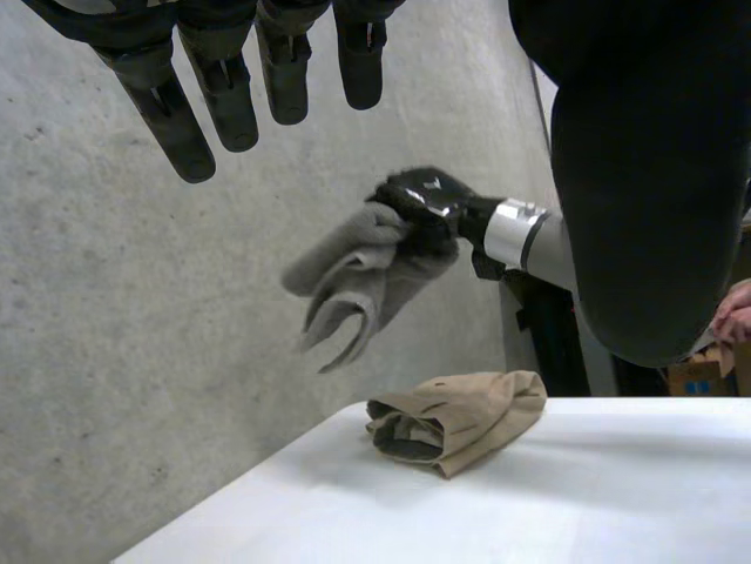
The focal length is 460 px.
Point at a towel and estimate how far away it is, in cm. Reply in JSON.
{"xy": [441, 425], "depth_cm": 62.5}
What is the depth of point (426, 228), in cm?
48.8
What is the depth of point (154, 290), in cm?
70.3
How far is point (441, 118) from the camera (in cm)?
158.2
